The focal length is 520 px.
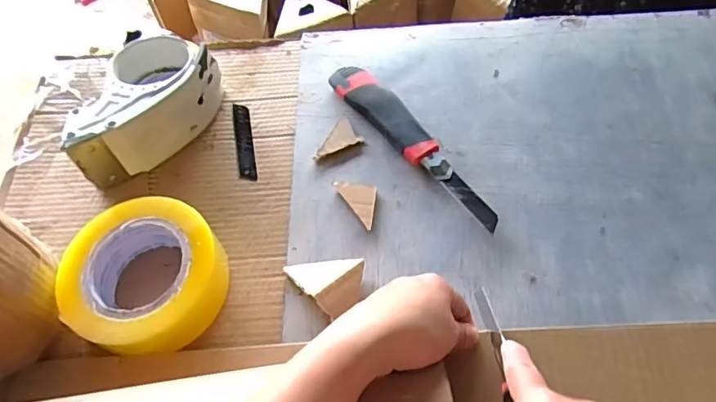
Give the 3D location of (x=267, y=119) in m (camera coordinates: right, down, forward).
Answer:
(-0.092, -0.083, 0.530)

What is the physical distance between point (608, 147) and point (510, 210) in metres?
0.118

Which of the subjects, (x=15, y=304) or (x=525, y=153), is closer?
(x=15, y=304)

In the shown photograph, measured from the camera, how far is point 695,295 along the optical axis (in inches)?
16.55

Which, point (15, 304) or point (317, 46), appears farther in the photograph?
point (317, 46)

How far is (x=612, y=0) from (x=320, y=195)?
632mm

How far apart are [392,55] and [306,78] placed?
9.6 cm

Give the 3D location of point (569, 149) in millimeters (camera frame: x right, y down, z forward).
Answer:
(198, -49, 490)

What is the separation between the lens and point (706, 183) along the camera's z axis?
0.458m

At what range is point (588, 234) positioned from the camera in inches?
17.56

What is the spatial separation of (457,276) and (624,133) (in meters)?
0.220

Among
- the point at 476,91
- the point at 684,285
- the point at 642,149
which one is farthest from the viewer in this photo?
the point at 476,91

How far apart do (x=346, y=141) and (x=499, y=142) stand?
0.483ft

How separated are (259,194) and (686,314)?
14.69 inches

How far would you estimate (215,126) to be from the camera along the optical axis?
0.529 metres

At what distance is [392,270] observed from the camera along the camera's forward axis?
0.441m

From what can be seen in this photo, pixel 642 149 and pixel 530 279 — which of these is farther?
pixel 642 149

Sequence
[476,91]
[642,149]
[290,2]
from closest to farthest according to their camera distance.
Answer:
[642,149]
[476,91]
[290,2]

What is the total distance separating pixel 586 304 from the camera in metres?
0.417

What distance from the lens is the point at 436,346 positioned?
31.4 cm

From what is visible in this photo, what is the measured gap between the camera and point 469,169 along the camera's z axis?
487 millimetres

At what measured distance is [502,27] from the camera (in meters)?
0.574

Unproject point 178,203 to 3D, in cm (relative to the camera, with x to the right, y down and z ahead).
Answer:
(-14.7, 0.2, 42.9)
